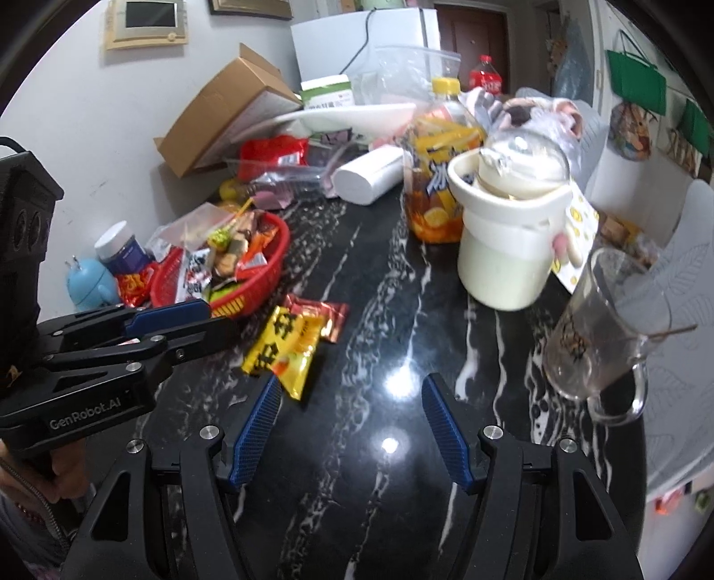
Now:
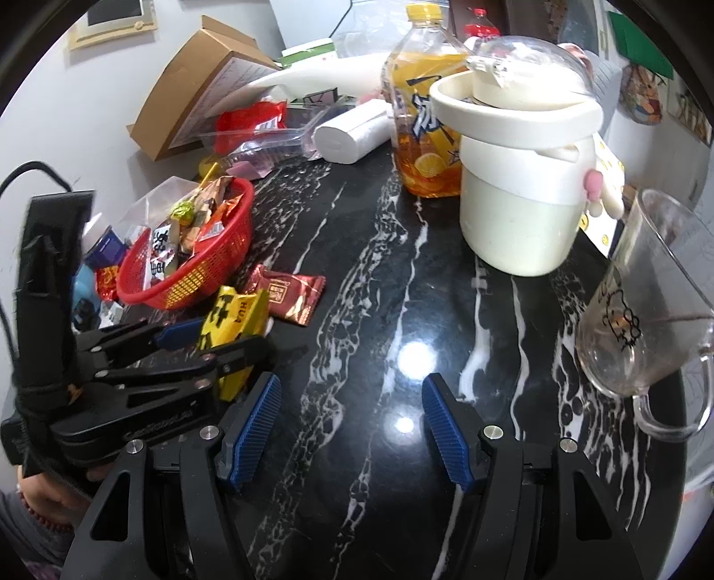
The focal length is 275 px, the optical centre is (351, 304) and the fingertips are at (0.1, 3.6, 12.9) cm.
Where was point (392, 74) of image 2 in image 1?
[414, 141]
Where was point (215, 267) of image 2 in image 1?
[257, 294]
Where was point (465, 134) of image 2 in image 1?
[469, 209]
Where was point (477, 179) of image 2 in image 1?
[475, 239]
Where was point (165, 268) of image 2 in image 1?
[202, 289]
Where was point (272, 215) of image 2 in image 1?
[297, 246]
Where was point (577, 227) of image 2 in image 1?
[548, 273]
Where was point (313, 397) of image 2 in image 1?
[345, 396]
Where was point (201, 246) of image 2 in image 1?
[244, 274]
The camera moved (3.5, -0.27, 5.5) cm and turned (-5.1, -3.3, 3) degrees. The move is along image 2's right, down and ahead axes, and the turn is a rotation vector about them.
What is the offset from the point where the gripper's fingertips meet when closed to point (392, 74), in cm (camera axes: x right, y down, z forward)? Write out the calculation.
Match in image 1: (414, 141)
Lens distortion: noticeable, but triangulation still works here
With the camera's turn undone = (414, 141) rotated by (5.1, 3.3, -3) degrees = (425, 99)
Parallax in x = 425 − 392 = 33 px
Pixels from centre = 425 − 351 = 74 px
Depth = (focal length × move right − pixels from centre × move ahead) ÷ parallax = (275 × 3.5 − 74 × 5.5) ÷ 33 = (962.5 − 407) ÷ 33 = 555.5 ÷ 33 = 16.8 cm
Right of the camera ≈ 3.4 cm
Down from the camera ≈ -19.2 cm
From the fingertips = (right, down, depth) − fingertips = (3.4, -19.2, 16.8) − (0.1, 3.6, 12.9) = (3.3, -22.8, 3.9) cm
Would closing now pinch that exact spot? no
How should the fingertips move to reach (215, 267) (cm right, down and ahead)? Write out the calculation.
Match in image 1: (257, 294)
Lens distortion: too large to triangulate
Depth ≈ 20.6 cm
Right of the camera ≈ -11.2 cm
Down from the camera ≈ -3.1 cm
From the fingertips = (right, down, depth) − fingertips = (-11.2, -3.1, 20.6) − (0.1, 3.6, 12.9) = (-11.3, -6.7, 7.7) cm
Would closing now pinch that exact spot? no
